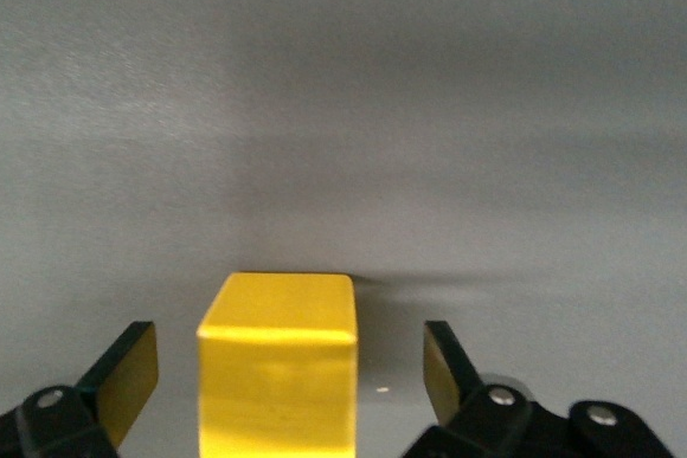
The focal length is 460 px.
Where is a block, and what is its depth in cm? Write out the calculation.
Position in the image: (278, 365)
Endpoints: (199, 365), (357, 365)
Apparent span = 357 − 199 = 158 px
Physical span ≈ 4.8 cm
Depth = focal length × physical span ÷ apparent span = 460 × 4.8 ÷ 158 = 14.0 cm
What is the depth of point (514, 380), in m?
0.19
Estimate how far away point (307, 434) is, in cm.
14.0
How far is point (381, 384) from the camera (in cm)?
19.1
